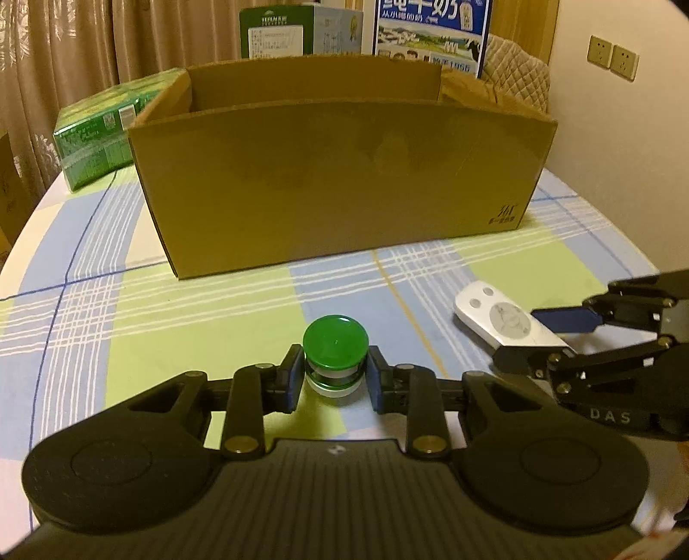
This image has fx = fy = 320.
From the camera, point <193, 57> is more distant than the open cardboard box at pixel <336, 172> by 83.6 centimeters.
From the lens, the green-capped jar at pixel <336, 356> is about 13.5 centimeters away.
From the viewpoint, point <331, 34> is farther than the checked tablecloth at pixel <215, 309> by approximately 19.2 centimeters.
Point <175, 474> appears at a camera distance of 4.7 centimeters.
Point <369, 282> appears at a camera distance of 24.3 centimeters.
From the camera's viewpoint, the farther of point <139, 252> and point <407, 116> is point <139, 252>.
From where the picture was taken, point <377, 290> is about 23.8 centimeters away.
